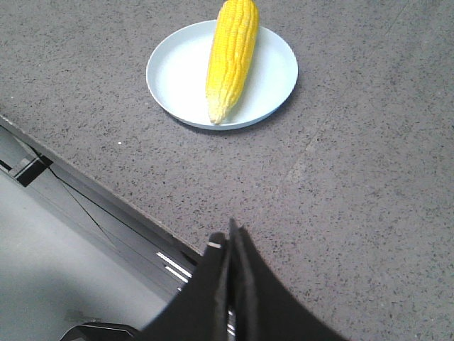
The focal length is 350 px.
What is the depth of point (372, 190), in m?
0.354
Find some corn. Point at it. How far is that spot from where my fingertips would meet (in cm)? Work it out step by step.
Where the fingertips would meet: pixel (233, 258), depth ≈ 11.7 cm
Corn: pixel (237, 26), depth ≈ 41.0 cm
Ahead = object depth - fingertip depth = 41.0 - 11.7 = 29.3 cm
Right of the fingertips ≈ 1.2 cm
Down from the fingertips ≈ -19.0 cm
Distance = √(ahead² + right² + down²) = √(29.3² + 1.2² + (-19.0)²) = 34.9 cm
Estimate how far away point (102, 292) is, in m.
0.962
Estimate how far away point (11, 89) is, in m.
0.445
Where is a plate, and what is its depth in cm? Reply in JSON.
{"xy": [177, 67], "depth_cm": 45.3}
